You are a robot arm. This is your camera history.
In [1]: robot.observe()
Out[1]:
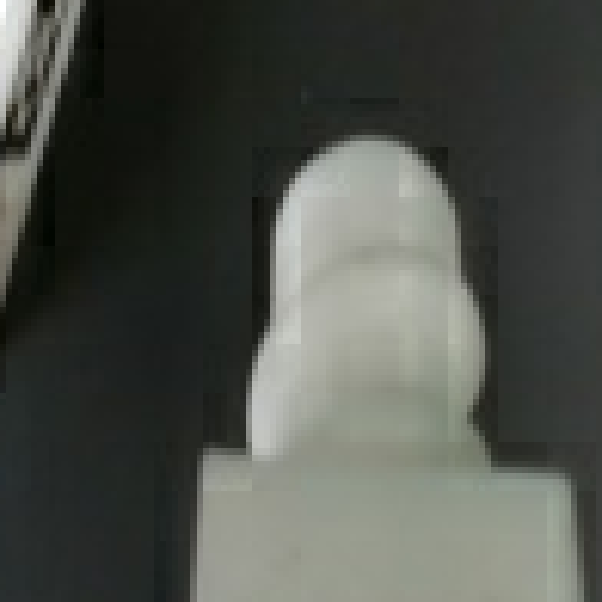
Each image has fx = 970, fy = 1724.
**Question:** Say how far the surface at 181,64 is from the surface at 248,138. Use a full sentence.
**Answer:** The estimated distance from the surface at 248,138 to the surface at 181,64 is 12 mm.

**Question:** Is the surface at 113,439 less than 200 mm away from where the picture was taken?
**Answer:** Yep.

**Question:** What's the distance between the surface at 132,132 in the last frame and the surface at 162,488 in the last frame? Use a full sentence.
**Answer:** The segment joining the surface at 132,132 in the last frame and the surface at 162,488 in the last frame has a length of 32 mm.

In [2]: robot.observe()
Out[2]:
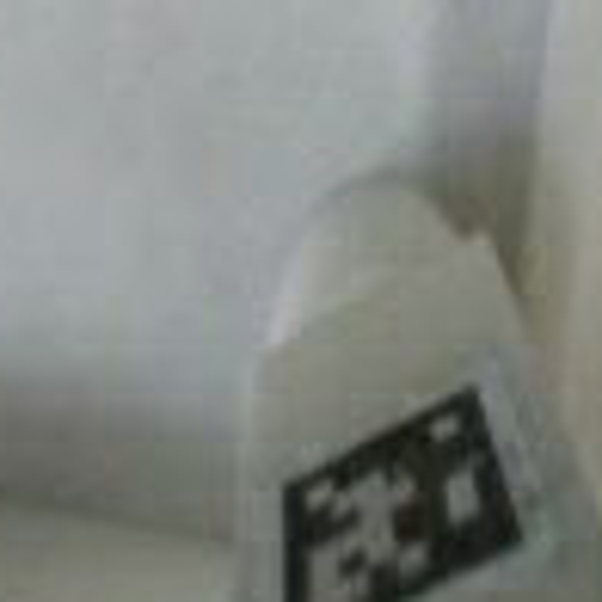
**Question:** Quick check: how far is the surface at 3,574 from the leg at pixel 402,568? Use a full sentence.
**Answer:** A straight line from the surface at 3,574 to the leg at pixel 402,568 would be 74 mm long.

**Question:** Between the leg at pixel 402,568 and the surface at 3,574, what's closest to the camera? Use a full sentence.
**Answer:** Weighing the leg at pixel 402,568 against the surface at 3,574 for camera distance, the nearer is the leg at pixel 402,568.

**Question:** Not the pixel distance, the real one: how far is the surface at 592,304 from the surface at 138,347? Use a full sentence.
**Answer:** The surface at 592,304 and the surface at 138,347 sit about 66 mm from each other.

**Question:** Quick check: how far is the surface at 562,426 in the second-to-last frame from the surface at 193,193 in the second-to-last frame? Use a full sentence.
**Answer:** The surface at 562,426 in the second-to-last frame and the surface at 193,193 in the second-to-last frame are 64 mm apart.

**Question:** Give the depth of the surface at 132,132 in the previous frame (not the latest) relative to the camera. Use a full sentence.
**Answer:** The surface at 132,132 in the previous frame (not the latest) lies at roughly 153 mm from the camera.

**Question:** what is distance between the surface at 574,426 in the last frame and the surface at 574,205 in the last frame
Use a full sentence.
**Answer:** The distance separating the surface at 574,426 in the last frame and the surface at 574,205 in the last frame is roughly 16 mm.

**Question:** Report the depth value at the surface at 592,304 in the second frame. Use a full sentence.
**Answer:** By my estimate, the surface at 592,304 in the second frame is 118 mm from the camera.

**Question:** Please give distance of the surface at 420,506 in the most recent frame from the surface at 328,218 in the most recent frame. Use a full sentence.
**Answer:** The vector from the surface at 420,506 in the most recent frame to the surface at 328,218 in the most recent frame has a length of 56 mm.

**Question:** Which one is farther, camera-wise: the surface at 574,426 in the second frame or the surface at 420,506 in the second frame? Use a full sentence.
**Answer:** Measured from the camera, the farther of the surface at 574,426 in the second frame and the surface at 420,506 in the second frame is the surface at 574,426 in the second frame.

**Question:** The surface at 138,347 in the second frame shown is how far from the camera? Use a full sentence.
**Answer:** Along the camera's viewing axis, the surface at 138,347 in the second frame shown is 145 mm out.

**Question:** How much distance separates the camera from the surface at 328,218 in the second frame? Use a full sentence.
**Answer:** Relative to the camera, the surface at 328,218 in the second frame sits at a depth of 138 mm.

